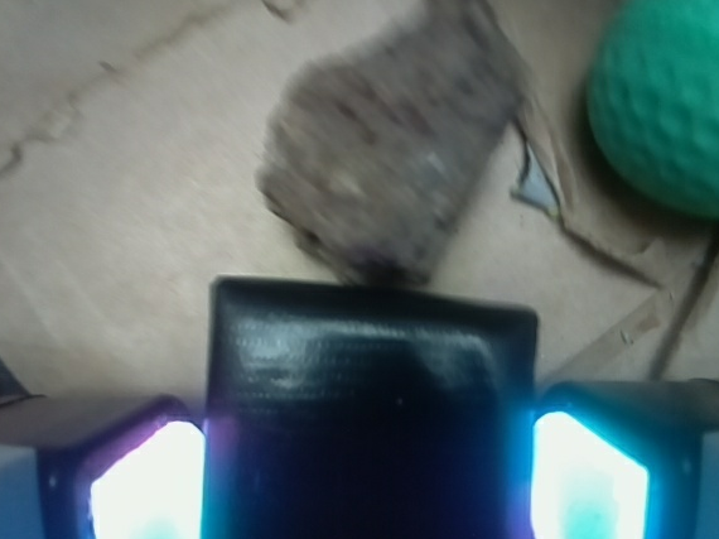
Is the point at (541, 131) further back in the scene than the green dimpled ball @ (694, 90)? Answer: yes
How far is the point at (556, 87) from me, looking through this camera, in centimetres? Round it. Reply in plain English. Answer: The point at (556, 87) lies at roughly 8 cm from the camera.
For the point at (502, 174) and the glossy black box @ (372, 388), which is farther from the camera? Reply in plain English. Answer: Of the point at (502, 174) and the glossy black box @ (372, 388), the more remote from the camera is the point at (502, 174).
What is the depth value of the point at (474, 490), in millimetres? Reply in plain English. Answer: Measured from the camera, the point at (474, 490) is 56 mm away.
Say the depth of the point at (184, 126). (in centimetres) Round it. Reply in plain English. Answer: From the lens, the point at (184, 126) is about 7 cm away.
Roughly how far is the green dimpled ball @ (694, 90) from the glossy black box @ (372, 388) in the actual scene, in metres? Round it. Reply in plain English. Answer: distance from the green dimpled ball @ (694, 90) to the glossy black box @ (372, 388) is roughly 0.05 m
